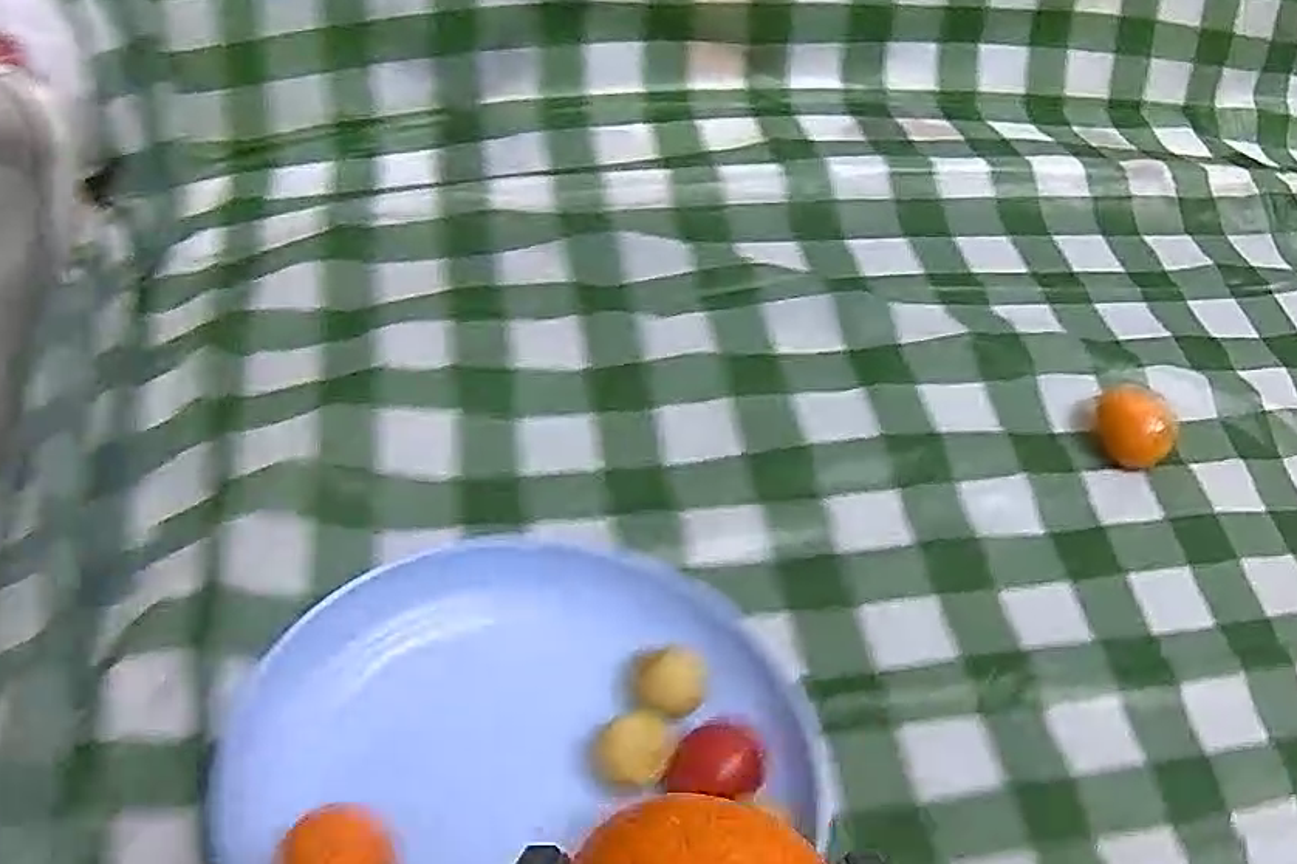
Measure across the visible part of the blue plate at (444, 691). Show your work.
Physical span ≈ 19.4 cm
Opposite edges: (207, 792), (774, 663)
Span in the image = √((774 - 207)² + (792 - 663)²) = 581 px
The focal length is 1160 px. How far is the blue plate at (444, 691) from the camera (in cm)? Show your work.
Depth = focal length × physical span / span in the image = 1160 × 19.4 / 581 = 38.7 cm
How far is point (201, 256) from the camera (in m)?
0.528
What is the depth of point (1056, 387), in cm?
52.0
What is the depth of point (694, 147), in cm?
60.4
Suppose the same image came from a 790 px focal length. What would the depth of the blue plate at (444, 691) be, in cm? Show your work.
Depth = focal length × physical span / span in the image = 790 × 19.4 / 581 = 26.4 cm
